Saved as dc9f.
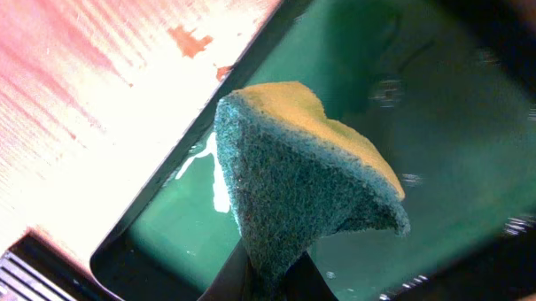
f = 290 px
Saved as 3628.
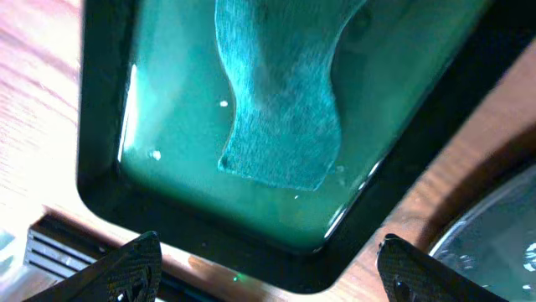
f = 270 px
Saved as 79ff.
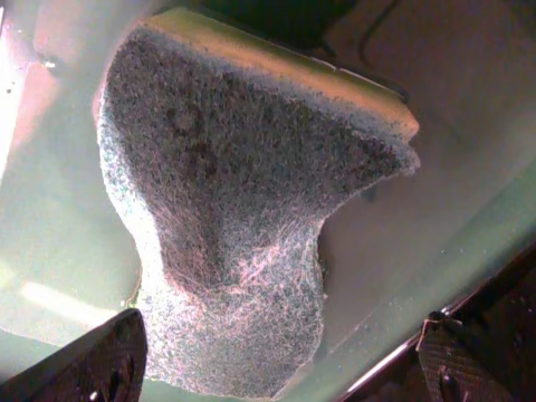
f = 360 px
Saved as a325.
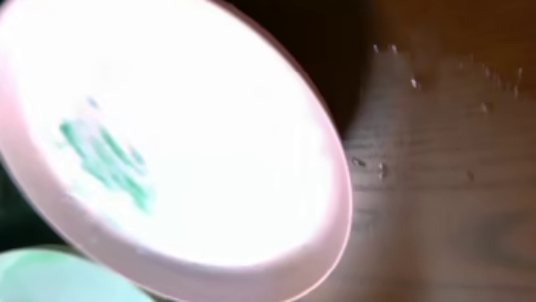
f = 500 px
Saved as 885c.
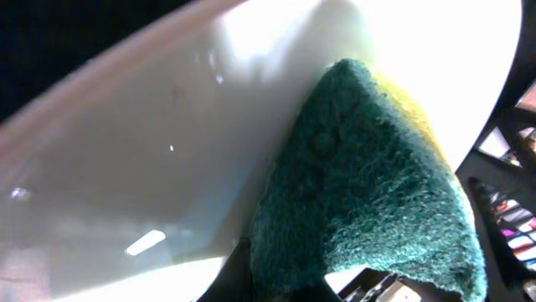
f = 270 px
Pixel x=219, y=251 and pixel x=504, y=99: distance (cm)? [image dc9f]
About 20.2 cm apart.

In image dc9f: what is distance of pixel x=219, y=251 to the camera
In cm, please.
22.0 cm.

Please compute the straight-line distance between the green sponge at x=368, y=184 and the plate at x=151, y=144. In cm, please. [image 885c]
Looks like 5.3 cm.

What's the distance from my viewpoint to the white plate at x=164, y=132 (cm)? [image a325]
Its depth is about 25.0 cm.

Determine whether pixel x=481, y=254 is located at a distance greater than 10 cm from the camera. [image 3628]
yes

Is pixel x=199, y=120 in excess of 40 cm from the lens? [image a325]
no

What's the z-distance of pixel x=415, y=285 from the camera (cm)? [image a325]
It's about 28.4 cm away.

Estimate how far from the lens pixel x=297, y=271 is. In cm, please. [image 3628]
Close to 21.0 cm.

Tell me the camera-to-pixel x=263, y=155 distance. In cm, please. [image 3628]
Estimated at 16.2 cm.

